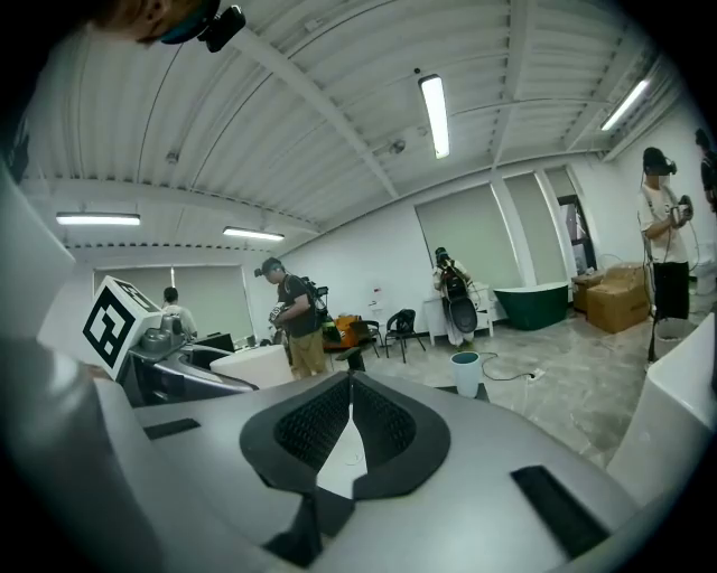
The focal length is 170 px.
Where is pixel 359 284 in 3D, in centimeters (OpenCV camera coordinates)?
(5.3, -3.8, 348.3)

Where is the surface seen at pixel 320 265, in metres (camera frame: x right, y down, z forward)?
(-0.824, -0.485, 3.866)

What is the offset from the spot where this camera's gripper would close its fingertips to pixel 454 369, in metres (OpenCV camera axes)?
(0.270, 0.172, 0.287)

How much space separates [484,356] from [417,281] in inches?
66.49

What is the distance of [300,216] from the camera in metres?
3.088

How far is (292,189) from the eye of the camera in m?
2.240

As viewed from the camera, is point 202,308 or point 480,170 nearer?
point 480,170

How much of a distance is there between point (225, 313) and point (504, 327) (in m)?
5.533

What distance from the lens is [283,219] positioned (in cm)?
278.4

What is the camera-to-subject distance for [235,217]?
83.25 inches

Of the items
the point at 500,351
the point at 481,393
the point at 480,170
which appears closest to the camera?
the point at 481,393

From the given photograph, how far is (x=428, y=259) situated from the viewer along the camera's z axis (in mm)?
2909

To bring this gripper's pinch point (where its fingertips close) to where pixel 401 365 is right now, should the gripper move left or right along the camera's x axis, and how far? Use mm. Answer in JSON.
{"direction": "right", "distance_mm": 619}

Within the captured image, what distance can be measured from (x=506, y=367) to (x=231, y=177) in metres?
3.731

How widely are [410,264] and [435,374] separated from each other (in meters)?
1.946

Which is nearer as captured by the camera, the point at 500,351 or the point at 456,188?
the point at 500,351

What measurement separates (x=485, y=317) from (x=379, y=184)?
2707mm

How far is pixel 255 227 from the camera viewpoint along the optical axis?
9.847 feet

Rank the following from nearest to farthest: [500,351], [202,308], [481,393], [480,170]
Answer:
[481,393]
[500,351]
[480,170]
[202,308]

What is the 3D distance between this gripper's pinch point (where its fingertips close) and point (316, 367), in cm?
167.6

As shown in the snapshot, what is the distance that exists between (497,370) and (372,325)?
6.039 feet

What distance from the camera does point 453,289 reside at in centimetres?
201.1

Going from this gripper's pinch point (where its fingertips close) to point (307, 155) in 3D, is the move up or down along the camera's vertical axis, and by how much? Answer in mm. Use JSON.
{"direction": "up", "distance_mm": 1610}

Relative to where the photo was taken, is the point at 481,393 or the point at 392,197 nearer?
the point at 481,393

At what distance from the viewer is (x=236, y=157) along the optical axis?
133.0 cm

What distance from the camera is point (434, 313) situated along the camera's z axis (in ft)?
7.993

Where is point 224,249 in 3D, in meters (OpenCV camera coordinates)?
(-3.135, -0.898, 3.397)
